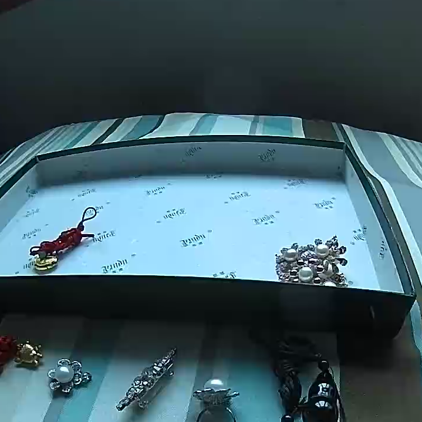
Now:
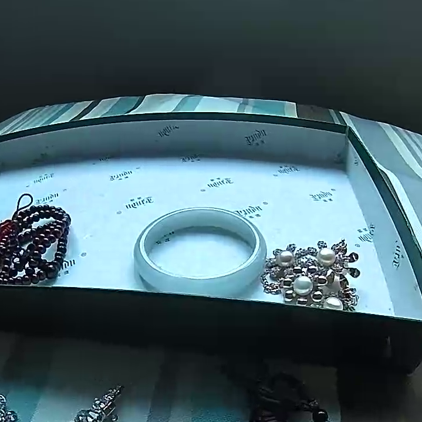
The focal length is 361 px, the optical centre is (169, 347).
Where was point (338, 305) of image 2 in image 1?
[333, 286]
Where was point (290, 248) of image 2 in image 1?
[294, 246]
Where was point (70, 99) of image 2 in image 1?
[92, 117]
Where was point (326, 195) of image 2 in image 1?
[327, 203]
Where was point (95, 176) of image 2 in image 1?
[133, 192]
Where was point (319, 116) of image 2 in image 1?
[322, 132]
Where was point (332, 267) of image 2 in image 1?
[327, 258]
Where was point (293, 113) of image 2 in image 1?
[300, 131]
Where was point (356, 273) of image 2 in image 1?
[344, 262]
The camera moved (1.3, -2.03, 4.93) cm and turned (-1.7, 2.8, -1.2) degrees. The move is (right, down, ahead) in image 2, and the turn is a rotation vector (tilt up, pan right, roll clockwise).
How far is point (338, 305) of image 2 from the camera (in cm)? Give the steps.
Match in image 1: (333, 286)
Lens distortion: too large to triangulate
Depth by eye ≈ 15.2 cm
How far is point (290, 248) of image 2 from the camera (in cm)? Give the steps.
Match in image 1: (294, 246)
Lens distortion: too large to triangulate
Depth by eye ≈ 17.6 cm
